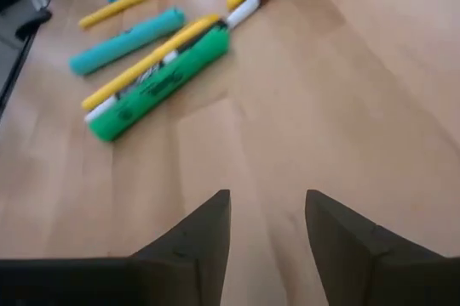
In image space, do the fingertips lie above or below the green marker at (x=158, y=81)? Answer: below
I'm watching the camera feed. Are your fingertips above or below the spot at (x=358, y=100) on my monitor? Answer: below
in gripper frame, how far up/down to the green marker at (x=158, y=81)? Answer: up by 3.6cm
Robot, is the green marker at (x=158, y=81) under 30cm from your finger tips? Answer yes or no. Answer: yes
